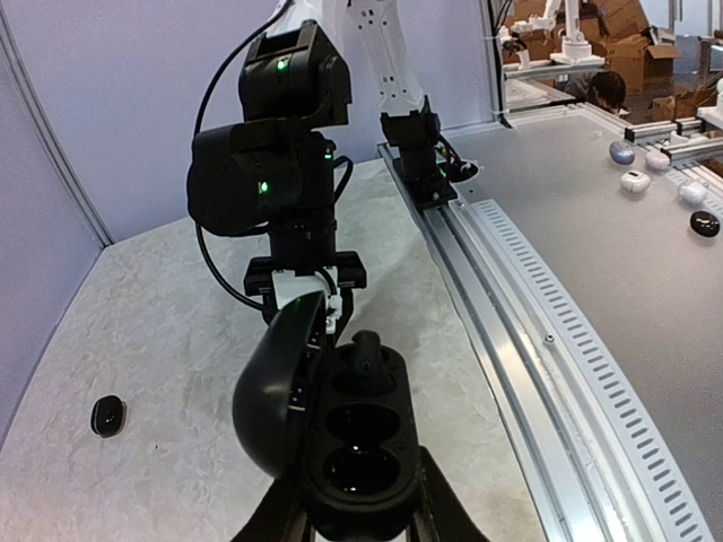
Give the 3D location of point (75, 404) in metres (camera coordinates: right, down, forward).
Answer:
(-0.404, 0.198, 0.423)

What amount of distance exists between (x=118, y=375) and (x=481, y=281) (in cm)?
50.2

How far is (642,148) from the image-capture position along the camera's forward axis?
1.942 feet

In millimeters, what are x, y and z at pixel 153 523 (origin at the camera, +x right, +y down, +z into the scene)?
(-200, 251, 280)

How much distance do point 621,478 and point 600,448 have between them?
0.108ft

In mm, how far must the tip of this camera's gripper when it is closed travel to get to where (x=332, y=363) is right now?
29

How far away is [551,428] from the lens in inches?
11.04

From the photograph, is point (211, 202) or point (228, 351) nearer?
point (211, 202)

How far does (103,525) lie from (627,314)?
23.74 inches

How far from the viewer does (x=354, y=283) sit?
1.034 feet

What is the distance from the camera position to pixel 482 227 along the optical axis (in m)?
0.518

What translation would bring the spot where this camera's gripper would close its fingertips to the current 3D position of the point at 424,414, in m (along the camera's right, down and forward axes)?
(0.059, 0.082, 0.235)

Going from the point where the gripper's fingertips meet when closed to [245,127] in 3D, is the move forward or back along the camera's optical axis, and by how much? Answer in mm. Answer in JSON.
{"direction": "forward", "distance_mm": 128}

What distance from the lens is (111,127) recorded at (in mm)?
707

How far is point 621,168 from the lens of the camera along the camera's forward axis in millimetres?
555

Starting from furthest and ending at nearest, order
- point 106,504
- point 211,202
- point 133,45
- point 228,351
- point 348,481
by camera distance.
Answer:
point 133,45 > point 228,351 > point 106,504 > point 211,202 > point 348,481

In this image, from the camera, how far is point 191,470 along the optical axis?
1.067 ft

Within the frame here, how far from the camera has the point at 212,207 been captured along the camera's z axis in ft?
0.753

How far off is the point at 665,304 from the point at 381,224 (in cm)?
41.0

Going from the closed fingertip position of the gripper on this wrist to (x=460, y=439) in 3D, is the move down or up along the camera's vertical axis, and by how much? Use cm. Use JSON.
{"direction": "down", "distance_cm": 9.6}

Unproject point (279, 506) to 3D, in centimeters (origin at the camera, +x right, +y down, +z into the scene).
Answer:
(-1.5, 4.7, 6.4)

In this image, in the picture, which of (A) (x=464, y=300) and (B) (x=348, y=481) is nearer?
(B) (x=348, y=481)

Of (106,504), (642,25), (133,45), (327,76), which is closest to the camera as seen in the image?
(327,76)

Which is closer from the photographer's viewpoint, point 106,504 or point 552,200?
point 106,504

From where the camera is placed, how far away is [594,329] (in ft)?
1.126

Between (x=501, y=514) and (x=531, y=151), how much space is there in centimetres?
63.3

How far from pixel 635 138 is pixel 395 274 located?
1.953 feet
